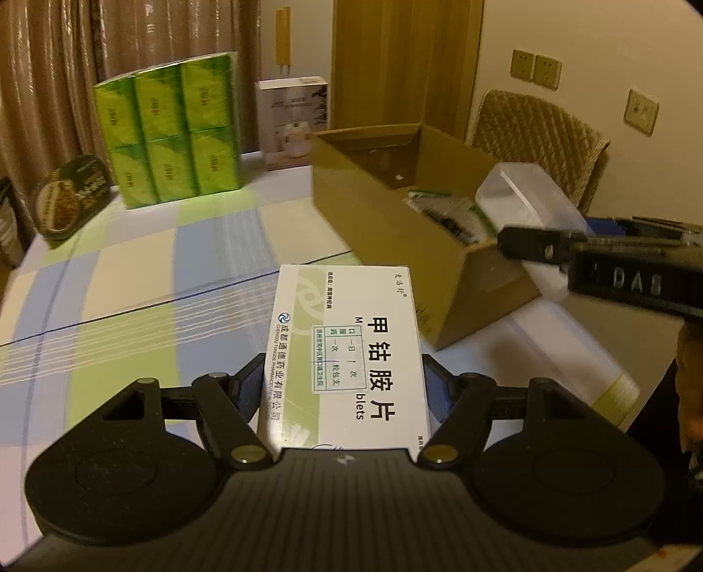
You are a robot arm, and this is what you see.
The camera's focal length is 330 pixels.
Q: Quick one: depth of the wicker chair at (x=540, y=136)? Round it.
A: 69 centimetres
Q: In three-dimensional space, how far apart are the green tissue multipack at (x=169, y=128) and the open cardboard box at (x=387, y=219)? Round it.
A: 42 centimetres
Q: what depth is the green tissue multipack at (x=169, y=128) at
Round it.
A: 46 centimetres
Q: How much distance separates the camera from the surface at (x=286, y=276)? Round it.
A: 16 centimetres
Q: What's the distance to the surface at (x=535, y=375) from the camera position? Round it.
A: 30 centimetres
Q: How far into the scene is the white carton at (x=294, y=118), counting from the camera? Round it.
A: 59 centimetres
Q: What's the distance to the dark round tin at (x=70, y=198) from the camera position? Round it.
A: 45 centimetres
Q: what is distance of the open cardboard box at (x=387, y=219) to the camera
Round it.
A: 33 centimetres
